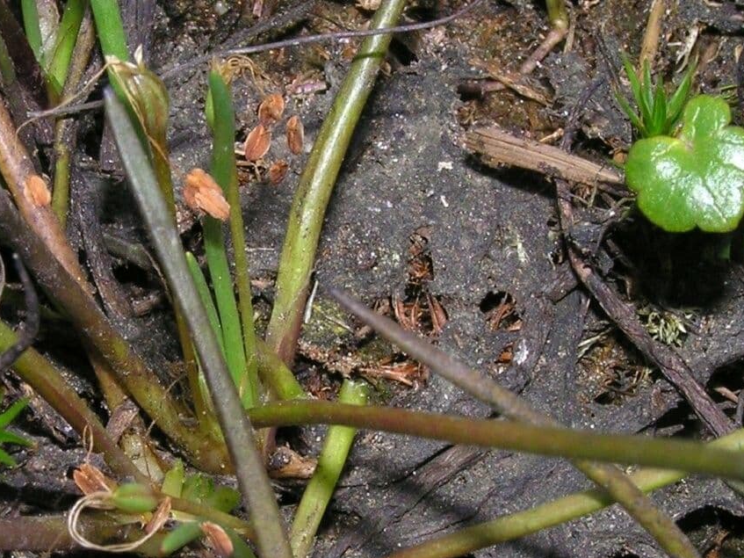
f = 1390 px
**What is the true 3D distance from the spot at pixel (355, 95) to the small twig at (540, 157)?**
about 0.014 m

**Find the distance between the small twig at (540, 157) and the camera.**
about 0.097 m

**what is distance between the spot at pixel (307, 306) and the green plant stem at (227, 404)**
about 0.022 m

**Depth estimate for the spot at pixel (307, 306), please.**
about 0.095 m

**Let me know the depth of the green plant stem at (227, 404).**
about 0.073 m

**What is the depth value of the spot at pixel (454, 501)?**
about 0.090 m

**how far between the spot at pixel (454, 501) and the spot at pixel (624, 394)**
about 0.015 m

